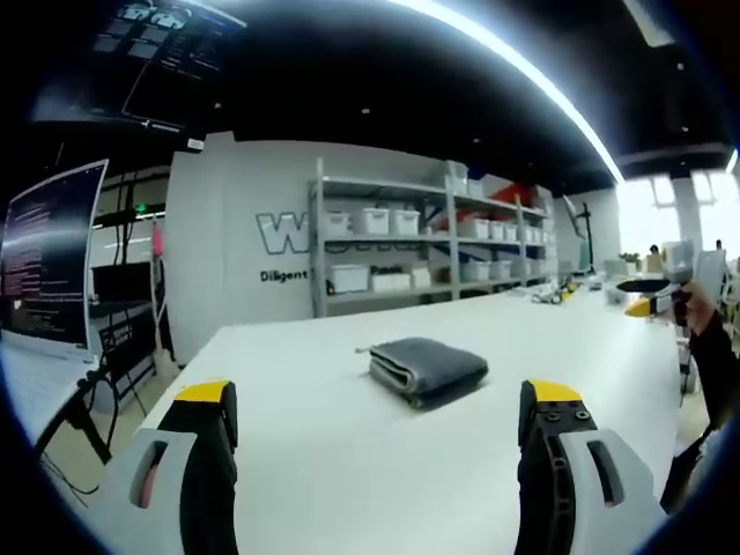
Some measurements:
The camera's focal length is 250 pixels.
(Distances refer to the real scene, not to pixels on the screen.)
| pixel <237, 202> distance from pixel <183, 346> | 1.69 metres |
| pixel <412, 251> range from camera | 3.24 metres |
| pixel <183, 346> depth from viewpoint | 1.95 metres |
| Euclidean distance pixel <533, 219> to pixel <186, 297> | 5.62 metres |
| farther from viewpoint pixel <237, 202> vs pixel <186, 297> | Pixel <237, 202> |
| range to pixel <263, 326> | 0.93 metres |
| real distance pixel <412, 251> to pixel <315, 293> | 1.40 metres |
